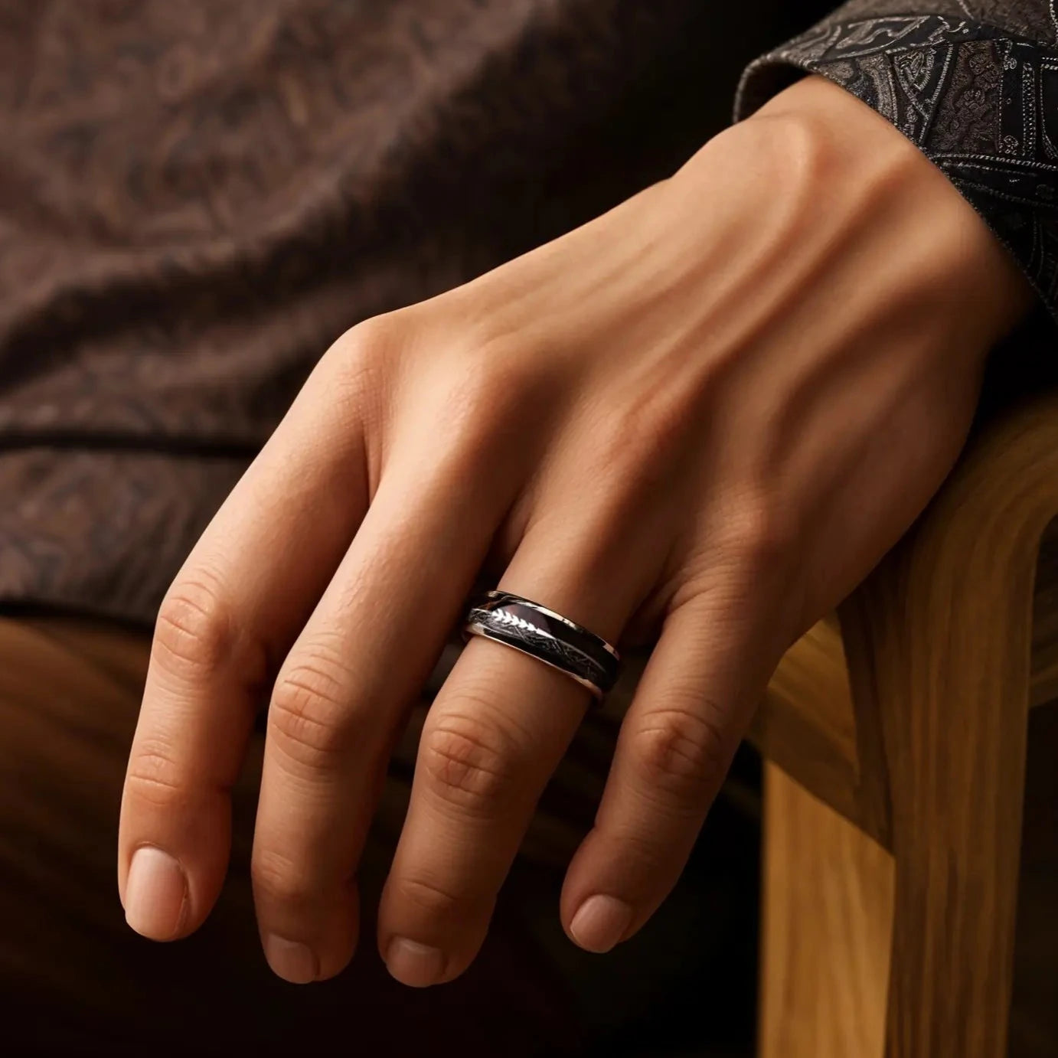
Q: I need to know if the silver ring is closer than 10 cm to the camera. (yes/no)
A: no
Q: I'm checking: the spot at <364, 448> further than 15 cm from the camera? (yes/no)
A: yes
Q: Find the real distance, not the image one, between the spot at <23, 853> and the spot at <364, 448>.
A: about 9.9 cm
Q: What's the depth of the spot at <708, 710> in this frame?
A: about 24.6 cm
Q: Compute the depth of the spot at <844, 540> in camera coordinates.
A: about 26.0 cm
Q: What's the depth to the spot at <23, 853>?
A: about 30.5 cm
